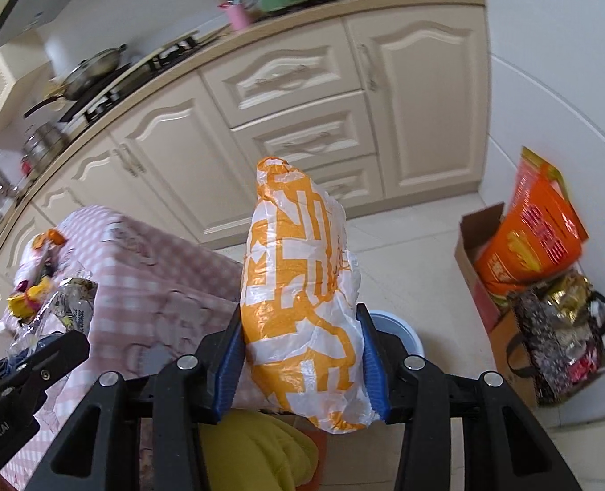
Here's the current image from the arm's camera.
**Question:** Distance from camera: which is greater, the spot at pixel (x=517, y=234) or the spot at pixel (x=369, y=195)?
**Answer:** The spot at pixel (x=369, y=195)

**Question:** Can you see whether the spot at pixel (x=151, y=70) or the spot at pixel (x=277, y=471) is farther from the camera?
**Answer:** The spot at pixel (x=151, y=70)

**Question:** What's the extra depth of the spot at pixel (x=481, y=127) beyond the spot at pixel (x=397, y=395)? Give it in cm.
**Answer:** About 64.6 cm

**Question:** For this image, determine the depth of the spot at pixel (x=500, y=64). Give it in cm.
**Answer:** About 47.7 cm

**Question:** How far is the spot at pixel (x=369, y=195) located from the spot at pixel (x=277, y=471)? Give it in cm.
**Answer:** About 89.5 cm

**Question:** Find the real distance, not the image one, between the spot at pixel (x=397, y=395) and the spot at pixel (x=517, y=234). Give it in cm.
**Answer:** About 70.6 cm

**Question:** If you stretched a string from the spot at pixel (x=481, y=127) straight to the spot at pixel (x=500, y=64), how long would it be? Give it in cm.
**Answer:** About 26.3 cm

